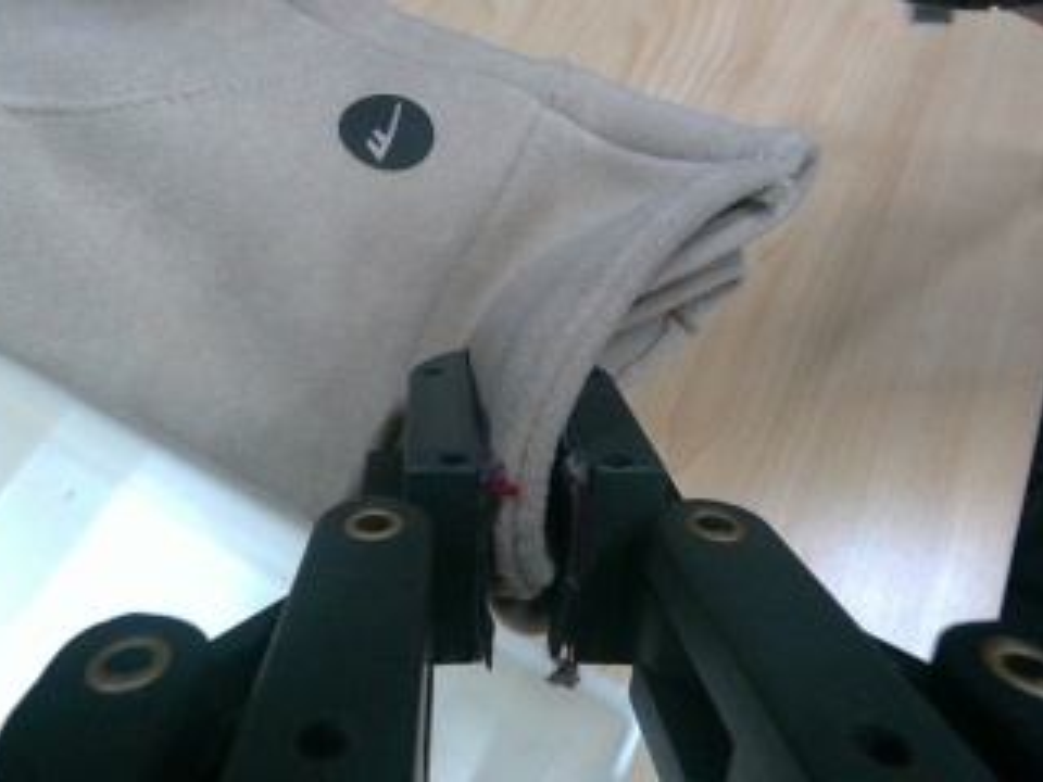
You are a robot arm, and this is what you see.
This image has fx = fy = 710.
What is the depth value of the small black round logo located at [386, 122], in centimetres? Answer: 18.9
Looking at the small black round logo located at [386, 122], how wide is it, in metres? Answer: 0.025
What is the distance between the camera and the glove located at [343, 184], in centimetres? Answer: 18.1
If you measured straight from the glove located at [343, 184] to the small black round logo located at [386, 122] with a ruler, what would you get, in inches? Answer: 0.9
